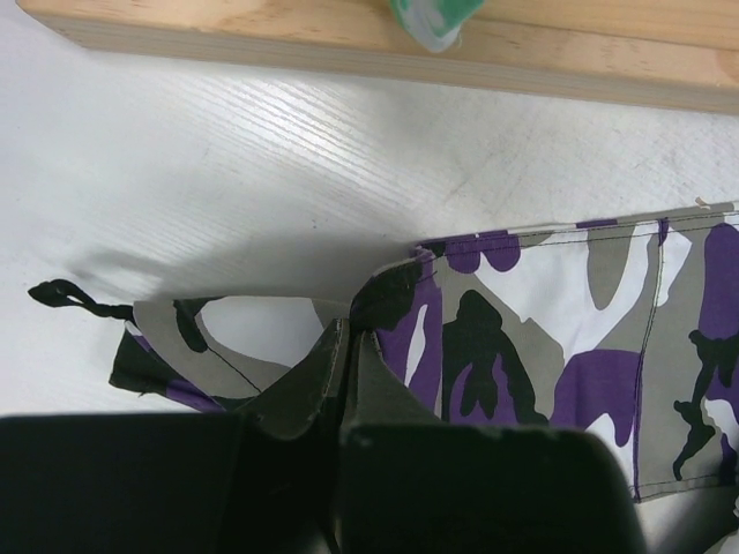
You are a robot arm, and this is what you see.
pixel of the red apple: Red apple not visible
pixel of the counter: <232, 162>
